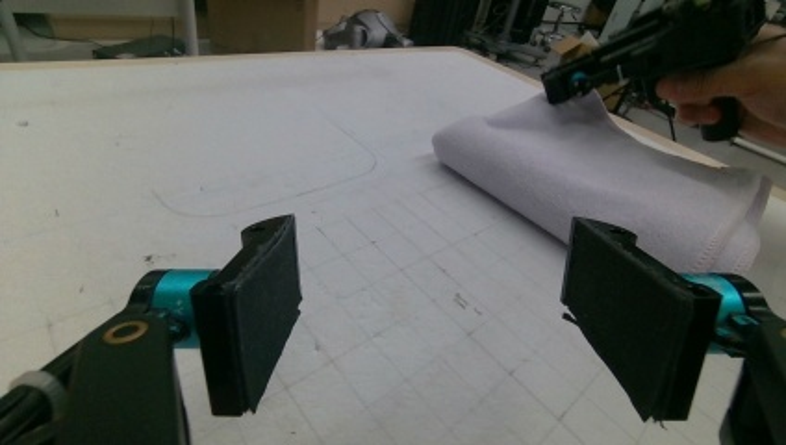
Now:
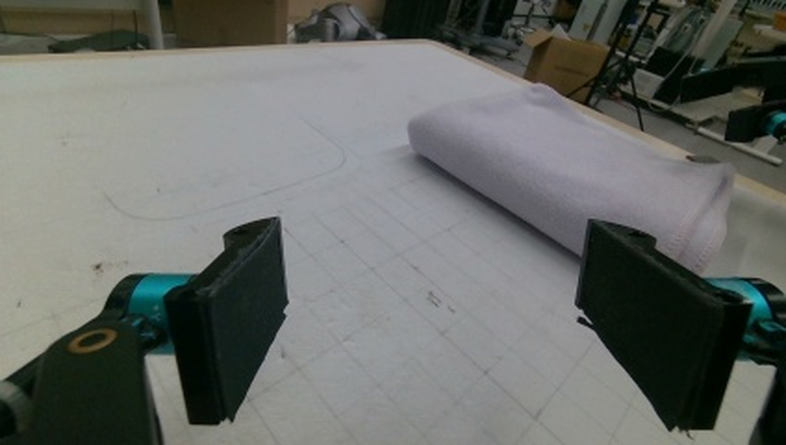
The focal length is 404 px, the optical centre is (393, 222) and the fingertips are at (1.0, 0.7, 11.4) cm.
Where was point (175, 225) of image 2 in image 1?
[217, 222]
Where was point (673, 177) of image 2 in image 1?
[703, 188]
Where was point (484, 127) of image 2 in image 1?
[508, 136]
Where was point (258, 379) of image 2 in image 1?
[294, 368]
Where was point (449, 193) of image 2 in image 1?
[475, 200]
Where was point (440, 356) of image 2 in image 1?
[466, 356]
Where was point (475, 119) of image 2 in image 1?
[499, 129]
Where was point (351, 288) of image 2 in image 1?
[381, 287]
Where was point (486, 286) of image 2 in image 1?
[512, 290]
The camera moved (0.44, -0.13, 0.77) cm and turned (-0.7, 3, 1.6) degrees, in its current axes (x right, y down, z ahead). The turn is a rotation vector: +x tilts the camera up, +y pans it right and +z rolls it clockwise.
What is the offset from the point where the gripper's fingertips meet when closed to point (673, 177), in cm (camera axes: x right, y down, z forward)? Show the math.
Same point in image 1: (703, 188)
Lens distortion: small
Corrected for the turn = (703, 188) rotated by (0.7, -3, -1.6) degrees = (670, 176)
Shift in x = 670 - 673 = -3 px, too small to triangulate
Depth ~ 27.2 cm
Right of the camera ~ 19.1 cm
Down from the camera ~ -3.1 cm
Offset = (right, down, depth) - fingertips = (19.1, -3.1, 27.2) - (1.0, 0.7, 11.4) = (18.1, -3.8, 15.8) cm
Between the fingers? no
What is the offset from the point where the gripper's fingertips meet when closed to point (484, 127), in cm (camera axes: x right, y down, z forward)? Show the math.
Same point in image 1: (508, 136)
Lens distortion: small
Corrected for the turn = (508, 136) rotated by (0.7, -3, -1.6) degrees = (483, 129)
Shift in y = 129 - 127 = 2 px, too small to triangulate
Depth ~ 27.8 cm
Right of the camera = (x - centre x) * depth / focal length = (484 - 393) * 27.8 / 404 = 6.3 cm
Down from the camera = (y - centre y) * depth / focal length = (127 - 222) * 27.8 / 404 = -6.5 cm
Offset = (right, down, depth) - fingertips = (6.3, -6.5, 27.8) - (1.0, 0.7, 11.4) = (5.3, -7.2, 16.4) cm
Between the fingers? no
